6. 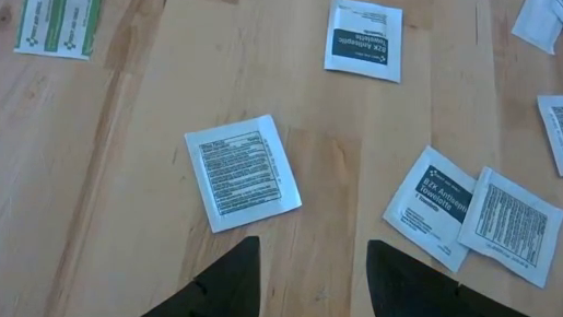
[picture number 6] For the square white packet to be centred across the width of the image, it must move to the left.
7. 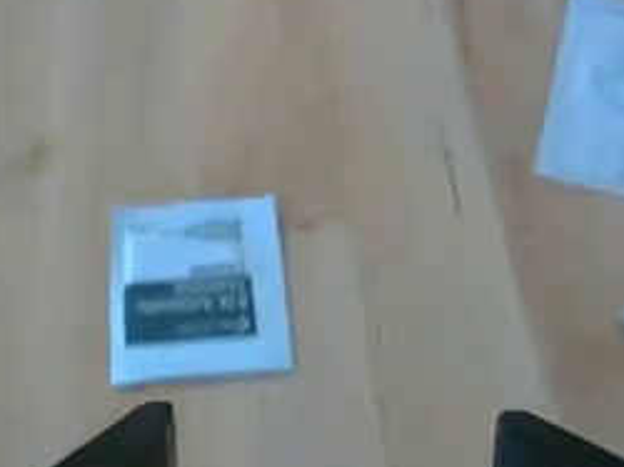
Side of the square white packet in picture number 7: left.
